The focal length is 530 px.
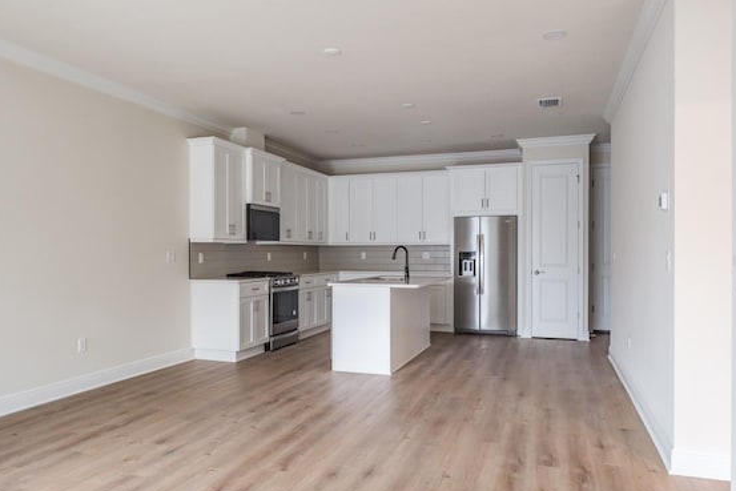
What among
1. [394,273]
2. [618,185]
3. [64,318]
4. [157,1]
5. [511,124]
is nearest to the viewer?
[157,1]

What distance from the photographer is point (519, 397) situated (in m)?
4.43

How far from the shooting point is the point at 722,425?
9.34 ft

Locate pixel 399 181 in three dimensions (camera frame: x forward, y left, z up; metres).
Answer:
(8.41, -0.50, 1.00)

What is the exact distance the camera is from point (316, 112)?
5.99 meters

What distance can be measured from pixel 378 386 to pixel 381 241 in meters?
3.97

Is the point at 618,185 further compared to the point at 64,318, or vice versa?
the point at 618,185

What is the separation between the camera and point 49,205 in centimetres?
430

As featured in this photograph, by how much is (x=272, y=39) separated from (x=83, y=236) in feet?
7.77

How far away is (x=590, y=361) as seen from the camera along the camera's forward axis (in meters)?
5.86

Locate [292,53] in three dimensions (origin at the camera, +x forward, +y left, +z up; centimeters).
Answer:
(423, 60, 151)

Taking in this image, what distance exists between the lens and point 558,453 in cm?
320

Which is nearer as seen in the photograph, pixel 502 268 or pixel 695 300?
pixel 695 300

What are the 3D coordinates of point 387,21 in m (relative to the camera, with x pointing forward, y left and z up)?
(3.68, -0.13, 1.52)

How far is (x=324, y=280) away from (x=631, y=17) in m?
5.29

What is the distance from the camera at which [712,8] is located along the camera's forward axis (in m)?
2.87

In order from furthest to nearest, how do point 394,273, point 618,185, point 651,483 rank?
point 394,273 > point 618,185 > point 651,483

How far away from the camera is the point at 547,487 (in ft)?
8.90

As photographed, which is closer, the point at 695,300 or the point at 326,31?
the point at 695,300

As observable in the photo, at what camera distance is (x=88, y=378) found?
4.59 metres

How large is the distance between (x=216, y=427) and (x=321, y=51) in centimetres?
291

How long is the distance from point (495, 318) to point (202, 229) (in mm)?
4200

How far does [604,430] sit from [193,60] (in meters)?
4.14
